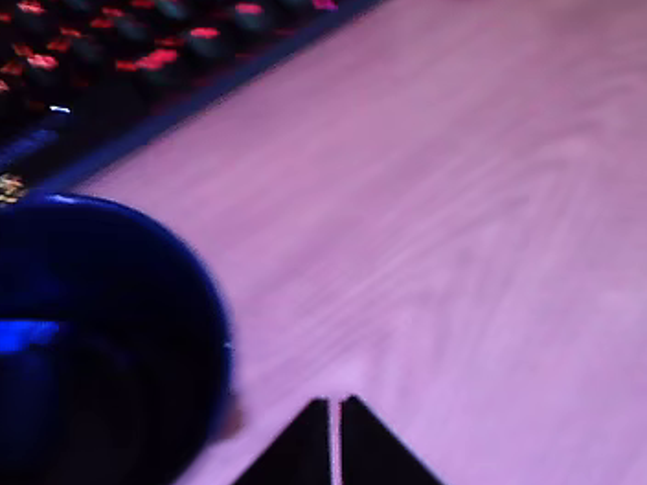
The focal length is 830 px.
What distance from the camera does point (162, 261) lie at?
8.67 inches

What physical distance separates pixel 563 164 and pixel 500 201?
0.148 ft

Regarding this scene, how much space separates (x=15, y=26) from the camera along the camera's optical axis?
28.3cm

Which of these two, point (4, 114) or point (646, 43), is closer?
point (4, 114)

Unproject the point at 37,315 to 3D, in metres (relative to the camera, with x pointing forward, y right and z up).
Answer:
(0.269, -0.093, -0.024)

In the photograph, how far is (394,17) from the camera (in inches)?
15.77

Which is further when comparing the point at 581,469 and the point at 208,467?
the point at 581,469

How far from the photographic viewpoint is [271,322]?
1.044 ft

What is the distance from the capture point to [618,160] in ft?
1.37

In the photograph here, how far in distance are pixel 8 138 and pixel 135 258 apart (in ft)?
0.25

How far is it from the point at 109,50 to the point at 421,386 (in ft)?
0.57

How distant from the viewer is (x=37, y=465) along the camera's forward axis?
0.851ft

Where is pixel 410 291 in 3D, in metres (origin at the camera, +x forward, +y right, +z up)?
(0.346, 0.036, -0.020)

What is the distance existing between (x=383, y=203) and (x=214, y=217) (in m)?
0.08

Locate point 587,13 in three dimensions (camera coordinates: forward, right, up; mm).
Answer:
(450, 141, 123)

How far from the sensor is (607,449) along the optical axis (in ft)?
1.15

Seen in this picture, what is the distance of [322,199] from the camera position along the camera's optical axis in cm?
34.7

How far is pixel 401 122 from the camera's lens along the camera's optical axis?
1.241ft

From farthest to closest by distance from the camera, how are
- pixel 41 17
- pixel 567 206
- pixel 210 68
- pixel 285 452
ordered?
pixel 567 206 → pixel 210 68 → pixel 41 17 → pixel 285 452

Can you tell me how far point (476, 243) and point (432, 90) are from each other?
0.08m

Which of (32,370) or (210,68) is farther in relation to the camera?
(210,68)

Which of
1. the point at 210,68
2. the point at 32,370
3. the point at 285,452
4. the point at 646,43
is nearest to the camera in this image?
the point at 285,452

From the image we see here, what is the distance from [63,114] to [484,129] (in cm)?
20.0
